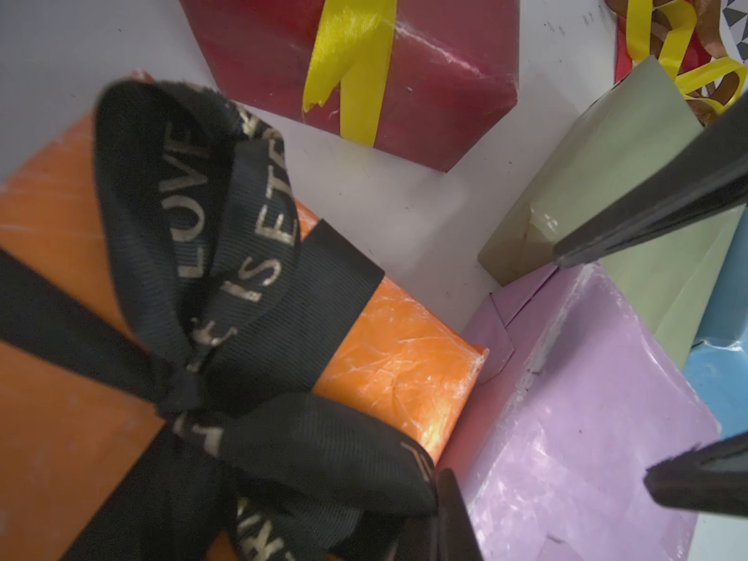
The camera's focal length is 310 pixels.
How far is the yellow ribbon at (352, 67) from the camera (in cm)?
13.1
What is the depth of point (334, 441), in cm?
8.1
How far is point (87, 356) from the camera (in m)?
0.077
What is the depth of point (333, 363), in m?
0.097
